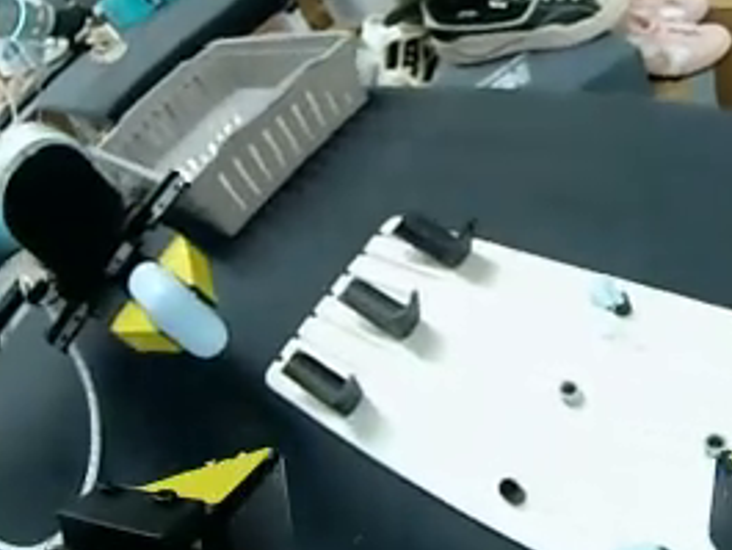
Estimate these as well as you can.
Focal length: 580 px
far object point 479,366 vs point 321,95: point 321,95
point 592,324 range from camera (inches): 12.0
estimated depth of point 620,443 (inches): 10.0
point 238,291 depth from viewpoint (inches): 19.5
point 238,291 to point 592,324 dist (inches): 11.9
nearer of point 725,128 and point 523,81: point 725,128
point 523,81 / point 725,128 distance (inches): 16.2
